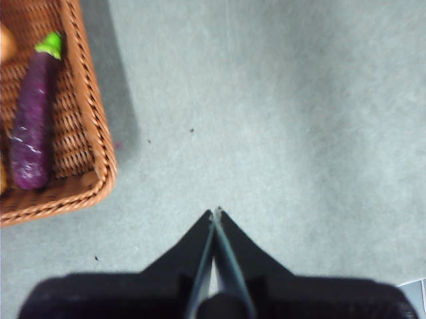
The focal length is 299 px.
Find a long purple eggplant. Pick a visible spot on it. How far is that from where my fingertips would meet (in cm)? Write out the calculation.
Where the fingertips would meet: pixel (218, 216), depth ≈ 13.4 cm
Long purple eggplant: pixel (33, 119), depth ≈ 29.4 cm
Ahead = object depth - fingertip depth = 29.4 - 13.4 = 16.0 cm
Right of the fingertips ≈ -18.0 cm
Down from the fingertips ≈ -6.4 cm
Straight-line distance = √(ahead² + right² + down²) = √(16.0² + (-18.0)² + (-6.4)²) = 24.9 cm
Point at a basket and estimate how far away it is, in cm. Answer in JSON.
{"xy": [87, 119], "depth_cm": 30.1}
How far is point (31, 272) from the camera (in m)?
0.34
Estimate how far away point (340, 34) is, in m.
0.38
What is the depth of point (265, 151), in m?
0.37
